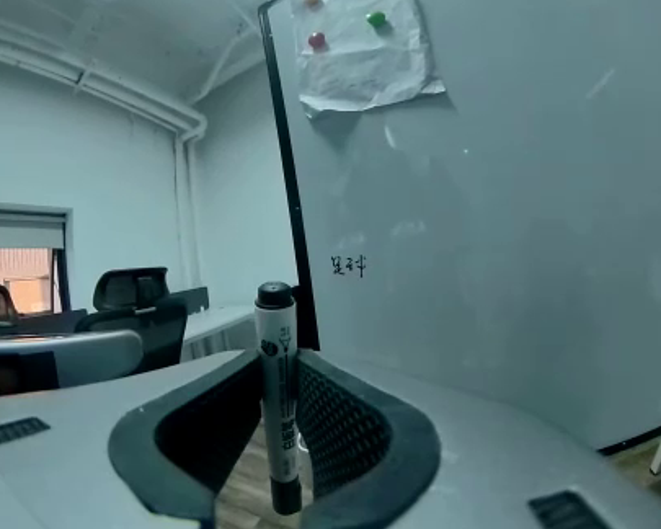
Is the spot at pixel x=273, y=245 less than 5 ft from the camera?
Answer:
no
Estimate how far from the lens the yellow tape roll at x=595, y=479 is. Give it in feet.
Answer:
not in the image
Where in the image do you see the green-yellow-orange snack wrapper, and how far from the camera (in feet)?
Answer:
not in view
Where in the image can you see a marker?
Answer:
x=276, y=315
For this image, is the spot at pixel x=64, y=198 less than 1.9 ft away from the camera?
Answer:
no
